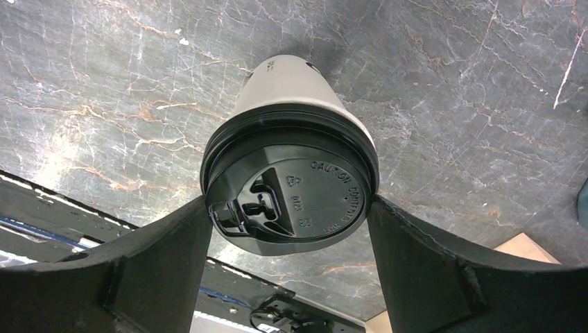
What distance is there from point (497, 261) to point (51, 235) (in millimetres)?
413

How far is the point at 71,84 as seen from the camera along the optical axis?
23.3cm

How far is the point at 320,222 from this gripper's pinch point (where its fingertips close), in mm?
20

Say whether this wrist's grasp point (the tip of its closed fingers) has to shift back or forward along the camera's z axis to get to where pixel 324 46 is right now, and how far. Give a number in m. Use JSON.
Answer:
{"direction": "forward", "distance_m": 0.077}

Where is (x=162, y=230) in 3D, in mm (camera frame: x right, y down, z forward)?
(-42, 20, 96)

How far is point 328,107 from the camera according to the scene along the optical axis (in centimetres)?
13.8

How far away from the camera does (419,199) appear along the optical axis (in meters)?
0.332

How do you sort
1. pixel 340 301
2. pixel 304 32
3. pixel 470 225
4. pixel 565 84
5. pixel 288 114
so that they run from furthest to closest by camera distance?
pixel 340 301
pixel 470 225
pixel 565 84
pixel 304 32
pixel 288 114

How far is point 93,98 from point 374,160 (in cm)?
22.9

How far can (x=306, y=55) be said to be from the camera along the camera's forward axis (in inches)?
9.03

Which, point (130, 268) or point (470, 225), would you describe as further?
point (470, 225)

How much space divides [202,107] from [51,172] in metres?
0.165

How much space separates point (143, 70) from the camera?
229 millimetres

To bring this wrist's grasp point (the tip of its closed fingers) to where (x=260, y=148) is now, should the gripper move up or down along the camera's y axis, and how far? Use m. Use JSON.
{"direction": "up", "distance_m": 0.025}

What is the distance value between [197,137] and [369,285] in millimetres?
324

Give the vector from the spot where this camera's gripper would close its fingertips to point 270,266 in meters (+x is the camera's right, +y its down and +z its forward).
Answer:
(-0.027, 0.111, 0.240)

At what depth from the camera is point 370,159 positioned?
0.458 ft

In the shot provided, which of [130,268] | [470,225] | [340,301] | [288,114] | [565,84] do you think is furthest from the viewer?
[340,301]

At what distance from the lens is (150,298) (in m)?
0.082

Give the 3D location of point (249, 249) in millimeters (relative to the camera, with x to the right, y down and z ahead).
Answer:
(-23, 44, 161)

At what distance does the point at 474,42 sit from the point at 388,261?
20.5 cm

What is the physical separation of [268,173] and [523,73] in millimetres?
247

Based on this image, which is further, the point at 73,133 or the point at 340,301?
the point at 340,301

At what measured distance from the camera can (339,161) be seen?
0.131 m

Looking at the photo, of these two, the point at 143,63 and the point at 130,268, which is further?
the point at 143,63

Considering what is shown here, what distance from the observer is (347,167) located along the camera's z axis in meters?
0.133

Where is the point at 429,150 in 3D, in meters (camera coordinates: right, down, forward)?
(0.134, -0.017, 0.291)
